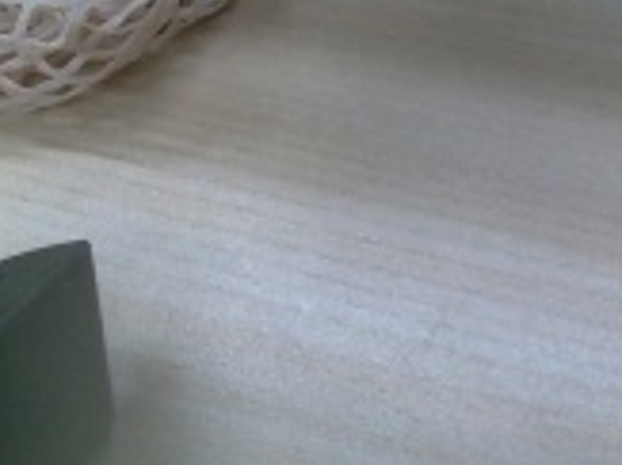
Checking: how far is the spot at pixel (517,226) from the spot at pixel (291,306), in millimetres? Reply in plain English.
Straight-line distance, the spot at pixel (517,226) to the spot at pixel (291,306): 29 millimetres.
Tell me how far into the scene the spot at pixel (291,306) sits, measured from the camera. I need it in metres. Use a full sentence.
The spot at pixel (291,306) lies at roughly 0.101 metres from the camera.
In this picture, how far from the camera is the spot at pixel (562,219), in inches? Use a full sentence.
From where the picture was taken, the spot at pixel (562,219) is about 4.0 inches away.
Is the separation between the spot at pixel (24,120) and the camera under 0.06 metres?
No
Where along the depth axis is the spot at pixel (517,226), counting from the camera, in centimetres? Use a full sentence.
The camera sees the spot at pixel (517,226) at a depth of 10.1 centimetres.
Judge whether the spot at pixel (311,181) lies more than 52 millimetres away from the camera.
Yes
